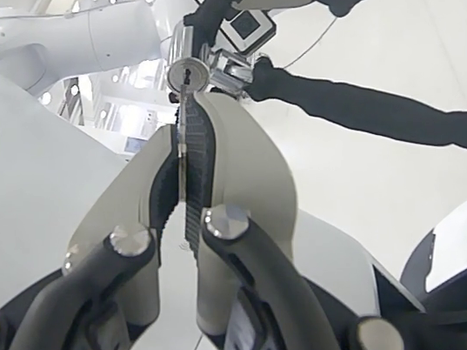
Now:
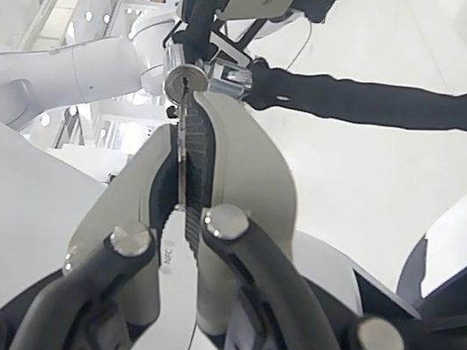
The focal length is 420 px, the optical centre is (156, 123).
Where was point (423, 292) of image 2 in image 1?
[429, 286]
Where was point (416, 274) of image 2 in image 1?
[421, 268]
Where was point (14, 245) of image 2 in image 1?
[33, 212]
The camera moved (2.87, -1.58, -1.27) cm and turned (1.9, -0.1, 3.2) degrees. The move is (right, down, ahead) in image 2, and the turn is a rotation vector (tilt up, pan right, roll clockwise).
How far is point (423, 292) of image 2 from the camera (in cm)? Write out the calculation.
Same point in image 1: (429, 286)
Lens distortion: too large to triangulate
Depth ≈ 76.6 cm
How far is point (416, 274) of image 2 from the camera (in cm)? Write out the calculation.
Same point in image 1: (421, 268)
Lens distortion: too large to triangulate
Depth ≈ 81.1 cm
